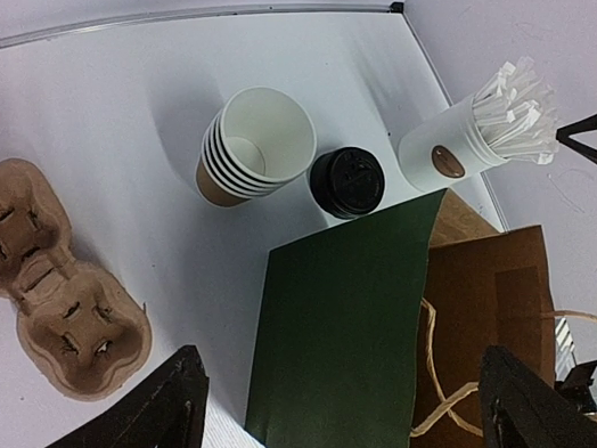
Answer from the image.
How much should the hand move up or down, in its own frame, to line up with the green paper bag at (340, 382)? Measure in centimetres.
down: 13.1 cm
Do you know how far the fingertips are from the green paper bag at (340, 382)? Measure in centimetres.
15.5 cm
